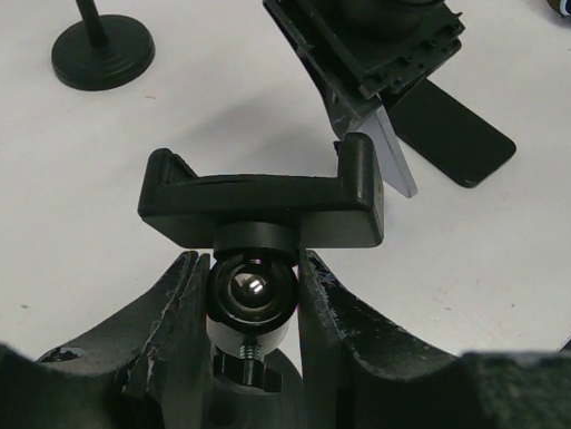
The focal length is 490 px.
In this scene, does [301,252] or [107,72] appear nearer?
[301,252]

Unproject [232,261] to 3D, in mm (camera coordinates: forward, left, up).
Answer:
(134, 15, -13)

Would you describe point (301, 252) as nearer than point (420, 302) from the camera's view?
Yes

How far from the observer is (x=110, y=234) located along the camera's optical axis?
16.00 inches

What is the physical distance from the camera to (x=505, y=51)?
0.525m

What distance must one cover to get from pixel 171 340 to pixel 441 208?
1.207ft

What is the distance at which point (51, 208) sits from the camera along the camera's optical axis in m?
0.422

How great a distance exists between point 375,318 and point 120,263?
33.6 cm

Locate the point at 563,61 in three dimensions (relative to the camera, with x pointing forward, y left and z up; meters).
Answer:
(0.515, -0.292, 0.160)

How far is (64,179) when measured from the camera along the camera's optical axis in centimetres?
44.0

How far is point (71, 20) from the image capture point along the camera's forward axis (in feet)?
1.870

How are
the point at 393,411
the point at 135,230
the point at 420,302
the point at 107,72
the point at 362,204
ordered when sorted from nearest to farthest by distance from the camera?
1. the point at 393,411
2. the point at 362,204
3. the point at 420,302
4. the point at 135,230
5. the point at 107,72

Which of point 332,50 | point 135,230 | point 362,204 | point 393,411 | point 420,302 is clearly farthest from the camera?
point 135,230

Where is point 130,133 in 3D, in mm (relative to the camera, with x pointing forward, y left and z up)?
(470, 154, 80)

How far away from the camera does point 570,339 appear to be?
356 millimetres

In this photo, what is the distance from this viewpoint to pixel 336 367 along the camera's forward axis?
0.064 meters

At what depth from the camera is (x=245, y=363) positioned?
0.133 meters

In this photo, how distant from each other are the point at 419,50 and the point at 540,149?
225 millimetres

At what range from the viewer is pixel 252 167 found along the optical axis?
44.2 centimetres

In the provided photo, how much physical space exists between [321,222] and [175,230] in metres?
0.045

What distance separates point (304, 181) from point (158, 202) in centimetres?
4.3

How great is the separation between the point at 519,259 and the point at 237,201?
0.326 m

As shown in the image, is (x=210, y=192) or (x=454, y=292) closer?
(x=210, y=192)
